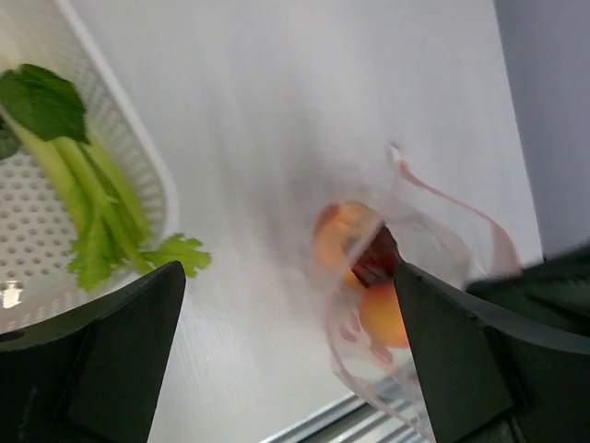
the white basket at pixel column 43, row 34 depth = 31.1 centimeters
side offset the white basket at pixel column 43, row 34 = 22.1 centimeters left
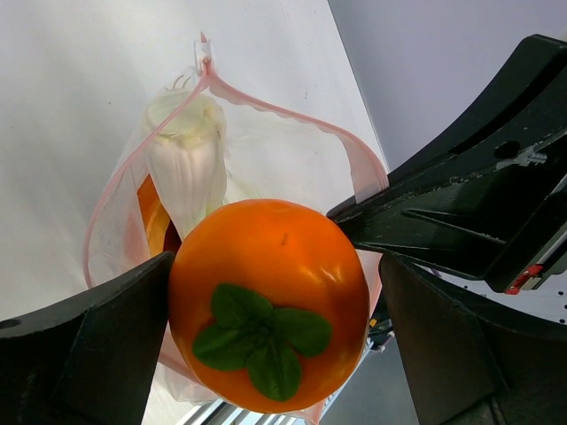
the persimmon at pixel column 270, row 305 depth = 11.3 centimeters
